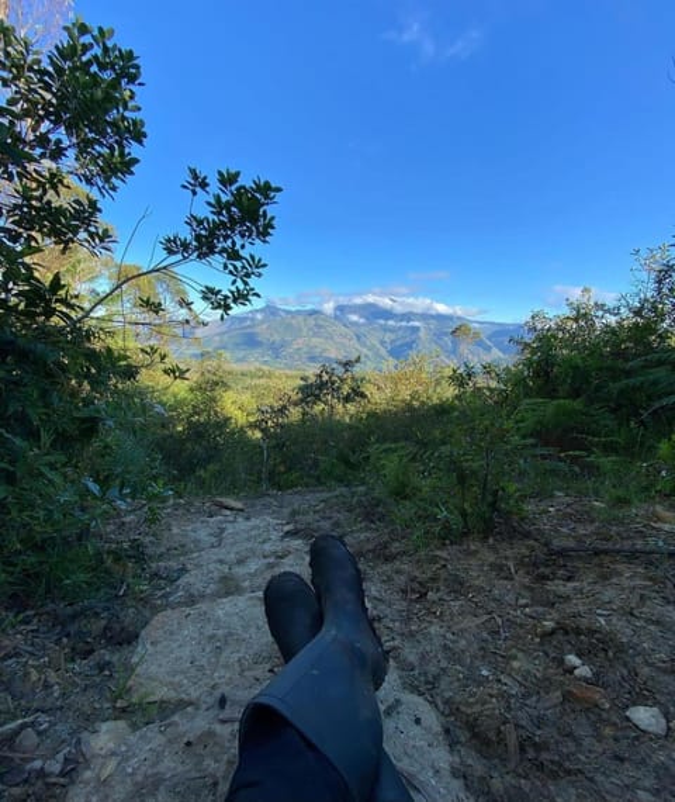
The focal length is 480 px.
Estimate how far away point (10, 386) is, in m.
0.750
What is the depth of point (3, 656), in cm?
74.9
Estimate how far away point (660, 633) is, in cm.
73.9
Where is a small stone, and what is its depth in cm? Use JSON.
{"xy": [104, 739], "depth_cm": 63.0}
